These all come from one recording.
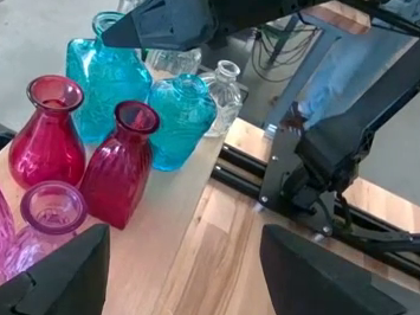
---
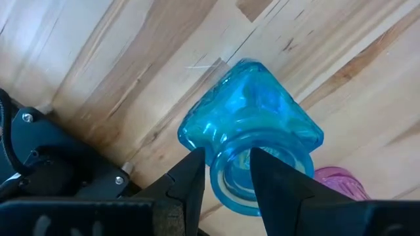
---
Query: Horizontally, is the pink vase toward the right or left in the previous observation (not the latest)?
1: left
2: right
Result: 1
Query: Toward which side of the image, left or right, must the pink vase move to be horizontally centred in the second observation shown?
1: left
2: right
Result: 1
